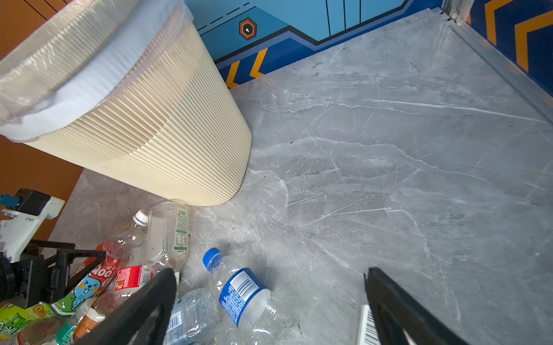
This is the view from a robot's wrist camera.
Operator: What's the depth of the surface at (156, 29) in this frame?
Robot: Roughly 20.8 cm from the viewpoint.
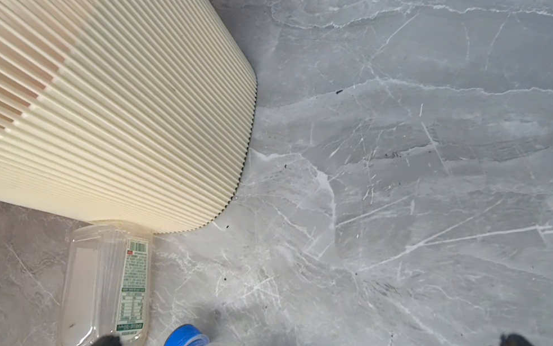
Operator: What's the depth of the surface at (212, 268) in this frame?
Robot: Roughly 36.4 cm from the viewpoint.
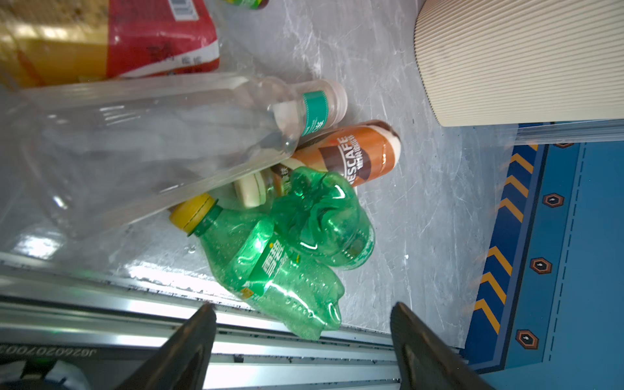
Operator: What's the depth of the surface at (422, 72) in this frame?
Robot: Roughly 34.5 cm from the viewpoint.
